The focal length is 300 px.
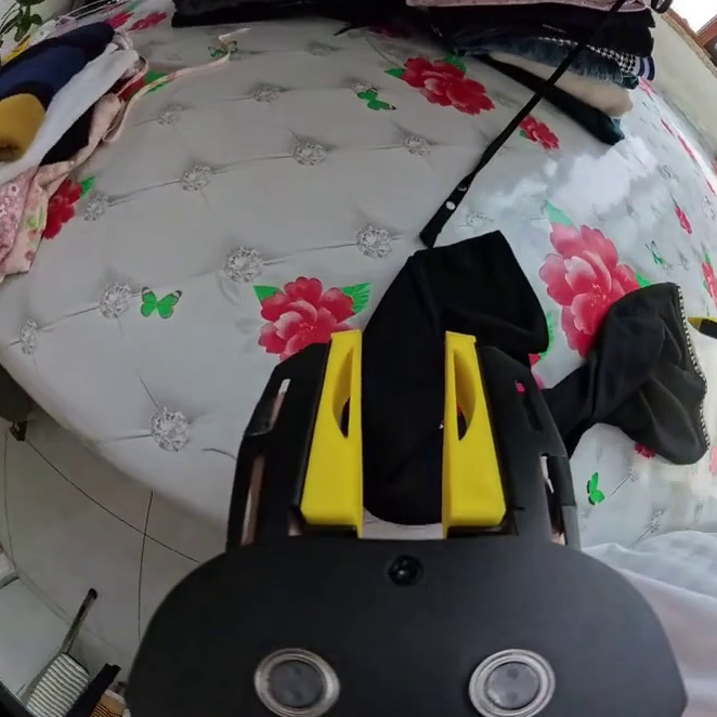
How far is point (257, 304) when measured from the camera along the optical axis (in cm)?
23.6

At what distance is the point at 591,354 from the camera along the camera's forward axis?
0.268 m

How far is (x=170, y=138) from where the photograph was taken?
0.804ft

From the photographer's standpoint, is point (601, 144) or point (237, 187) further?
point (601, 144)

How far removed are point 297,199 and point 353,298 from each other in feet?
0.356

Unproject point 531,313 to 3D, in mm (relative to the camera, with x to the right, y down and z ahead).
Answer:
(162, -41, 255)

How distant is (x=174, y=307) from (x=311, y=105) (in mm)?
263

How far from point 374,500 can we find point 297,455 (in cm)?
16.6

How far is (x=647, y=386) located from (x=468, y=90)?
18.86 inches

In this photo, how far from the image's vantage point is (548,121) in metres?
0.334

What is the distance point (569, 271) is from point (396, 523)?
1.044ft

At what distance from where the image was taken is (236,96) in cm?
26.2

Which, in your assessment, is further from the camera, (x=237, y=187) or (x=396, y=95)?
(x=396, y=95)

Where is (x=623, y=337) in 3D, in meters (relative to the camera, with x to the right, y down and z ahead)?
(0.290, -0.018, 0.252)

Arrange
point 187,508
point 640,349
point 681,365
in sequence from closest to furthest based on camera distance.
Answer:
point 187,508 → point 640,349 → point 681,365

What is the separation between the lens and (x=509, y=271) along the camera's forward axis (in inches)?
10.20

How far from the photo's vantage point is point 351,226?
0.841ft

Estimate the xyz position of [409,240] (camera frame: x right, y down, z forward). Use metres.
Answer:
(0.045, -0.107, 0.262)

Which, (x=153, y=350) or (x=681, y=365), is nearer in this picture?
(x=153, y=350)

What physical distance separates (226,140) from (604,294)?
0.470 metres

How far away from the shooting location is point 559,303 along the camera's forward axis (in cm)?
27.4

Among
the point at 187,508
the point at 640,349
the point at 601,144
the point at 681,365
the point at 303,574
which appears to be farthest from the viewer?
the point at 601,144

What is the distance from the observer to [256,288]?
23.8cm
